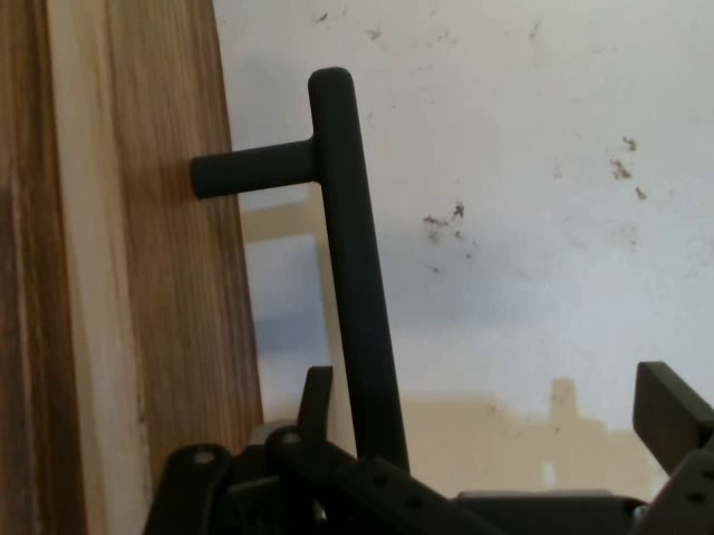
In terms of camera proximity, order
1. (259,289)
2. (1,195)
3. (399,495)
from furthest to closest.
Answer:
(259,289)
(1,195)
(399,495)

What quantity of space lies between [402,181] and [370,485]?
187 millimetres

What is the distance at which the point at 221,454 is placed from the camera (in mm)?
122

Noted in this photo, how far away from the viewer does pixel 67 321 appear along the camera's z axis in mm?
154

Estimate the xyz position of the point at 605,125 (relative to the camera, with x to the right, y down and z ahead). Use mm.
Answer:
(99, -56, 271)

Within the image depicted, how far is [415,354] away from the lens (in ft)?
0.884

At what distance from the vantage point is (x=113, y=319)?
0.161 meters

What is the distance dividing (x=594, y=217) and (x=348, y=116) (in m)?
0.113

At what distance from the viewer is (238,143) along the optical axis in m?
0.293

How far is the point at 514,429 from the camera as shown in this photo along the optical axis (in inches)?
10.25

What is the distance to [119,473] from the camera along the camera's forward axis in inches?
6.11

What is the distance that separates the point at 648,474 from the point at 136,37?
9.03 inches

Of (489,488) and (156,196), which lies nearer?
(156,196)

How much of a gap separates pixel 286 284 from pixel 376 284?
0.084m

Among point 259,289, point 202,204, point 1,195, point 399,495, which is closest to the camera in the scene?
point 399,495

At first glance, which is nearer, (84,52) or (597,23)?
(84,52)

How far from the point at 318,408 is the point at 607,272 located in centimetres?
15.7

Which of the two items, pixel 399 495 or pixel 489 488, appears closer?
pixel 399 495

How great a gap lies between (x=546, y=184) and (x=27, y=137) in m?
0.190

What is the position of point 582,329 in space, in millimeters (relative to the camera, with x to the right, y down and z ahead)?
(87, 24, 262)

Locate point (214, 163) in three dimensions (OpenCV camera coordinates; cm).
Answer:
(-4.6, -3.4, 21.8)

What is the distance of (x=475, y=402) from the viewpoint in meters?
0.264

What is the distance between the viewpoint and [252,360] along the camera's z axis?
261 mm
